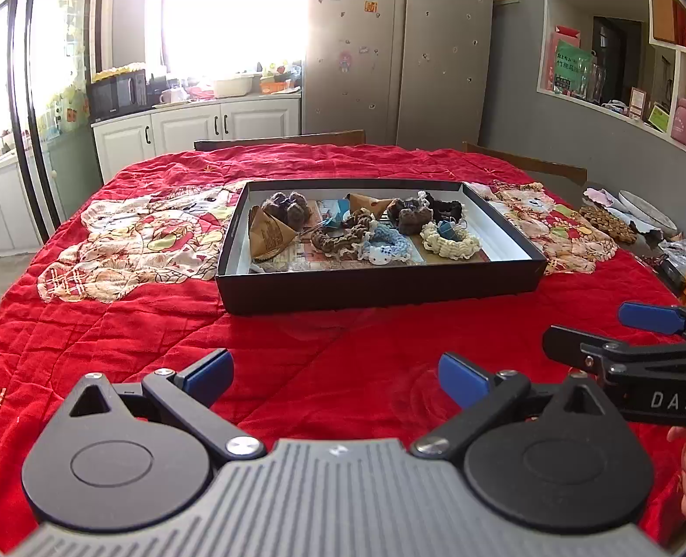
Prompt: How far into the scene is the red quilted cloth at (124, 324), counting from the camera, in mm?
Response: 247 millimetres

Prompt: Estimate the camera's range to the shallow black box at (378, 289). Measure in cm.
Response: 27.5 centimetres

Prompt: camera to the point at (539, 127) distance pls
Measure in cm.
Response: 112.7 centimetres

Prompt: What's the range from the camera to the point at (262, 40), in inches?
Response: 67.1 inches

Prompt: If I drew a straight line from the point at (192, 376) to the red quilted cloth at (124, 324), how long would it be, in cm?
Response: 20.2 centimetres

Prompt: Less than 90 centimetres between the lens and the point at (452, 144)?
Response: No

